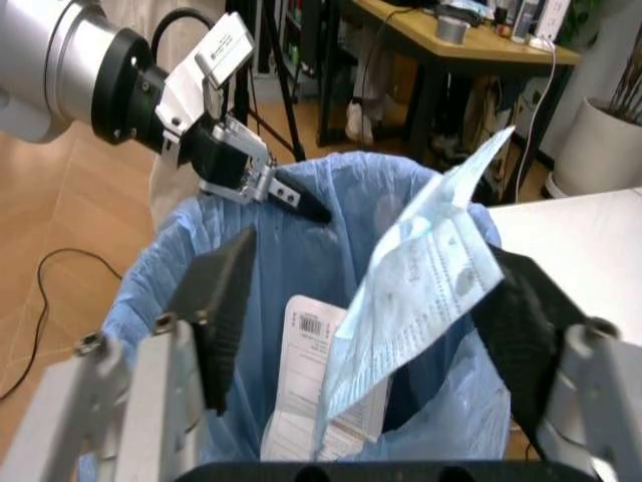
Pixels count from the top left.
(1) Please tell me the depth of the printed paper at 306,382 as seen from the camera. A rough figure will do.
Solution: 0.3 m
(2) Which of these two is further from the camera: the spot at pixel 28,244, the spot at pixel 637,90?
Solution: the spot at pixel 637,90
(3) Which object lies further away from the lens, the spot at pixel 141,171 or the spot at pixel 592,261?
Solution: the spot at pixel 141,171
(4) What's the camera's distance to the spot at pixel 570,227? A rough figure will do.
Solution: 0.4 m
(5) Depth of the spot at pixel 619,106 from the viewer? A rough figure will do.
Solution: 1.9 m
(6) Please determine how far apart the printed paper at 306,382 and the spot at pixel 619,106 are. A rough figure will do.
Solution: 2.5 m
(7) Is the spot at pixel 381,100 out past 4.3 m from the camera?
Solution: no
